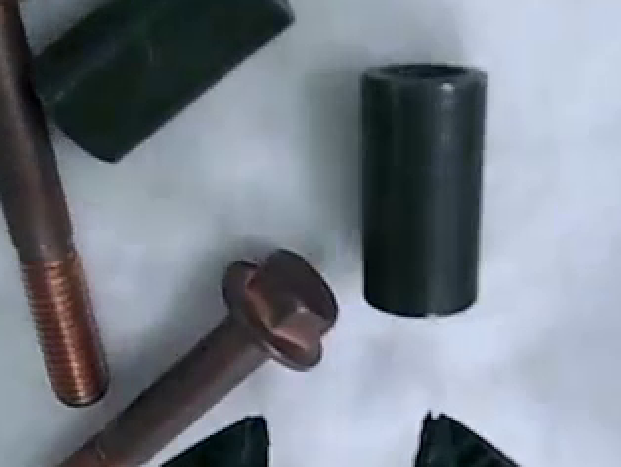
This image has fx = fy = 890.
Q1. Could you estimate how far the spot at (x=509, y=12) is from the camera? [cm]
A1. Roughly 13.3 cm.

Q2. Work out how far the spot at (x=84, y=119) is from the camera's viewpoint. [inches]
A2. Roughly 4.9 in.

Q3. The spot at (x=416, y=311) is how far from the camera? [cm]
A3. Roughly 12.8 cm.

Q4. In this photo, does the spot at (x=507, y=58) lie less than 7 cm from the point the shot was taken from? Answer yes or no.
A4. No.

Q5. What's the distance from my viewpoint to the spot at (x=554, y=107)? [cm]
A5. Roughly 13.7 cm.

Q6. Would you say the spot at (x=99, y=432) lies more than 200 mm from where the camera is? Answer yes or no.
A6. No.

